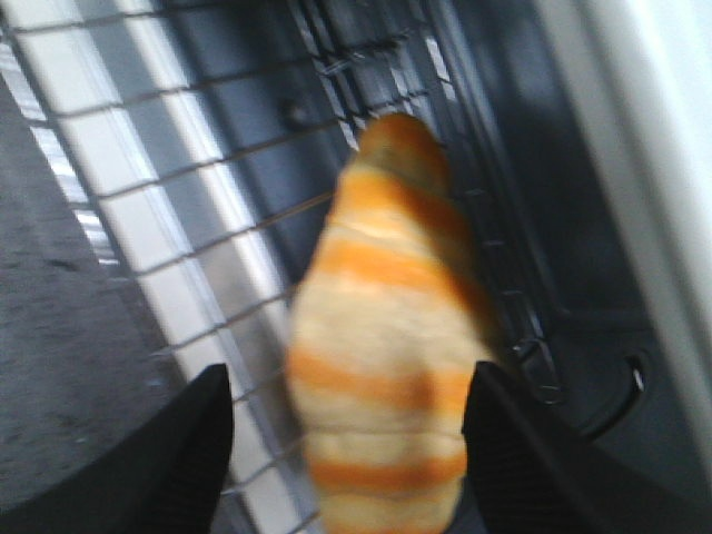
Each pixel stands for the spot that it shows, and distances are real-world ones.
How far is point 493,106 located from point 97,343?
217 mm

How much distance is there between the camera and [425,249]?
7.33 inches

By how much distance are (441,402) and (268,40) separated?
6.95 inches

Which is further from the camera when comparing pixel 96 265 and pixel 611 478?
pixel 96 265

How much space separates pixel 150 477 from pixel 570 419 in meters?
0.285

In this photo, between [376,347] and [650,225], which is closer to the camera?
[650,225]

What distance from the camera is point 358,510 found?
18.1 centimetres

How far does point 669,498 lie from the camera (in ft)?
0.222

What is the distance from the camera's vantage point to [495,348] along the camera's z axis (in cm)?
18.8

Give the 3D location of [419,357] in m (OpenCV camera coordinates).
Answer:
(0.020, 0.034, 0.179)

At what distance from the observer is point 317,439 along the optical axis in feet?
0.603

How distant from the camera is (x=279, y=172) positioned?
245mm

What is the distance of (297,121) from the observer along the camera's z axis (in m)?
0.255

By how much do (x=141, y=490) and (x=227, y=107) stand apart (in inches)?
7.51

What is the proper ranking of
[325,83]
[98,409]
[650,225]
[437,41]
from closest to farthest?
[650,225]
[98,409]
[325,83]
[437,41]

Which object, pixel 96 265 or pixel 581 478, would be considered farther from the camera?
pixel 96 265

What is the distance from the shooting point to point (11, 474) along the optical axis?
189 millimetres

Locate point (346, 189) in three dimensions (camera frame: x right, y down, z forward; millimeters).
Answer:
(-5, -24, 202)

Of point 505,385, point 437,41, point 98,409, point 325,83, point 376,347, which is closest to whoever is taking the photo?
point 505,385

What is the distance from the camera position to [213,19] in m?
0.234

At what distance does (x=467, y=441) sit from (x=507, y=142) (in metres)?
0.207

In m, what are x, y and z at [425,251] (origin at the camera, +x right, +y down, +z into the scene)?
(0.022, -0.001, 0.186)

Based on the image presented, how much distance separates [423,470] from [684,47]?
0.134 meters
